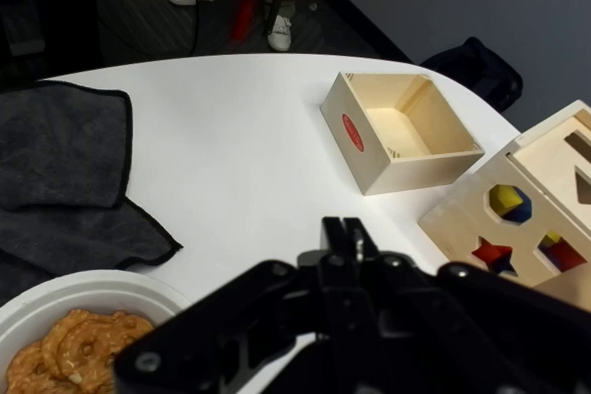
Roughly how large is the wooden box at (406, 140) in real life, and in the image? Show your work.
Actual size ≈ 14.7 cm
Opposite edges: (372, 74), (429, 185)
Size in the image = √((429 - 372)² + (185 - 74)²) = 125 px
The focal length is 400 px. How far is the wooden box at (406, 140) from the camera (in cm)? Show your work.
Distance from the camera = focal length × actual size / size in the image = 400 × 14.7 / 125 = 47.0 cm
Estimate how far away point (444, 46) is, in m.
1.678
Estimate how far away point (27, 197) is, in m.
0.309
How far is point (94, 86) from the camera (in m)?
0.423
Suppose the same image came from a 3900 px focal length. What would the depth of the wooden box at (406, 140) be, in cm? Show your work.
Distance from the camera = focal length × actual size / size in the image = 3900 × 14.7 / 125 = 458.6 cm
